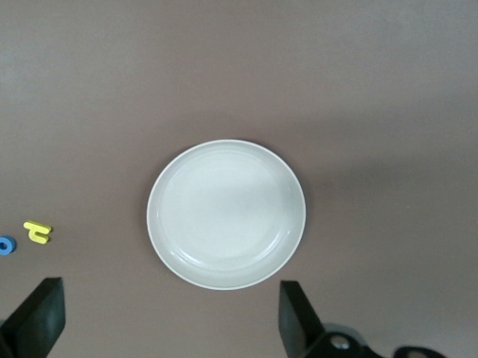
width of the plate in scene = 0.20 metres
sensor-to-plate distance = 0.47 metres
